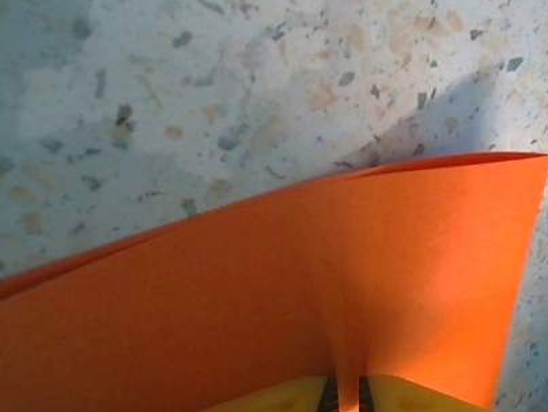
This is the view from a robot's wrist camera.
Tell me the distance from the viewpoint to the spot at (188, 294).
The depth is 2.8 inches.
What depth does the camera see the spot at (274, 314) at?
Around 3.1 inches.
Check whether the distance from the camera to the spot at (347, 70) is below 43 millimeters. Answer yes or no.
No
